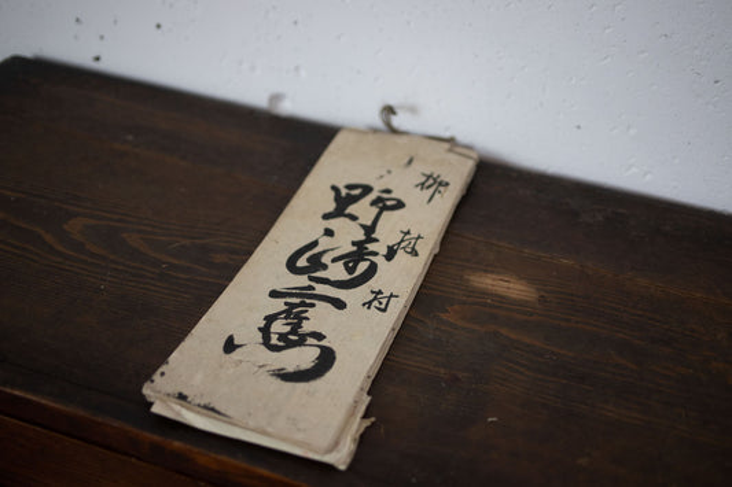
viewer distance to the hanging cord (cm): 77.3
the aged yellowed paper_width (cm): 11.8
